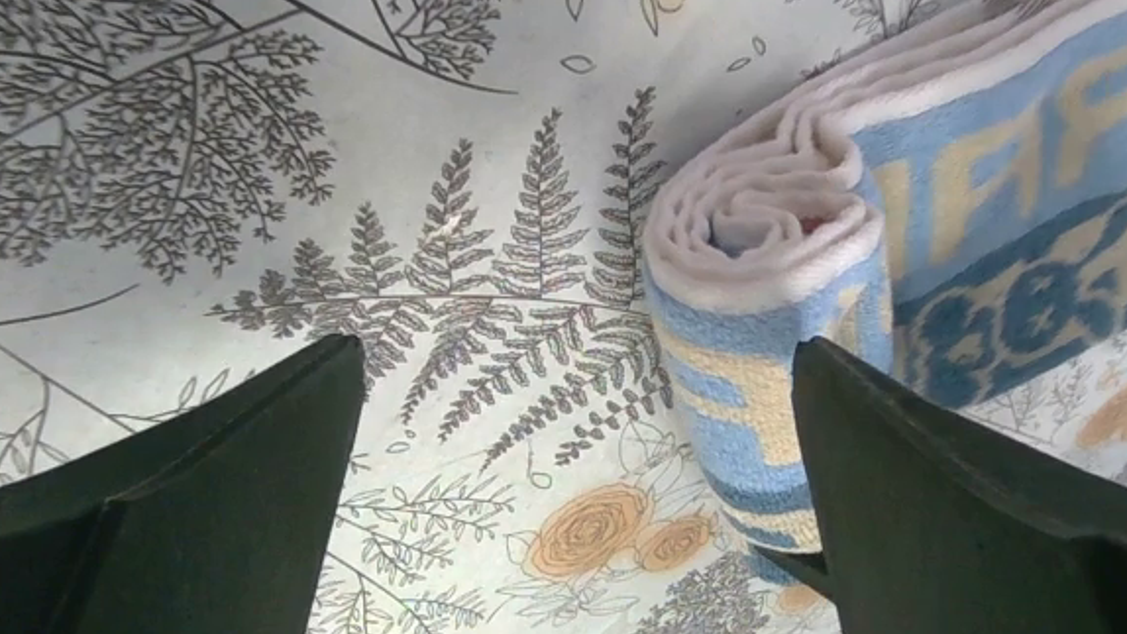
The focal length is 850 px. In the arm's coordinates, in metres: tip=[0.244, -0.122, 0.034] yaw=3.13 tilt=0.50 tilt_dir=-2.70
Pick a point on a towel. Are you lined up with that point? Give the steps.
Towel: pixel (959, 209)
Where the gripper would land: (508, 255)
Gap right in the image ≈ 0.111 m
Gap up in the image ≈ -0.013 m, after correcting for the viewing angle (in raw pixels, the point is above the landing spot)
Image right, in the arm's axes = (cos(yaw), sin(yaw)) = (cos(3.13), sin(3.13)) = (-1.000, 0.012)
Image up, in the arm's axes = (-sin(yaw), cos(yaw)) = (-0.012, -1.000)
Move = gap right × image right + gap up × image up = 0.111 × (-1.000, 0.012) + (-0.013) × (-0.012, -1.000) = (-0.111, 0.014) m
New position = tip + move = (0.244, -0.122) + (-0.111, 0.014) = (0.133, -0.108) m
Length of the move = √((-0.111)² + 0.014²) = 0.112 m
Lined up (within 0.02 m)? 0.112 ≥ 0.02, so no
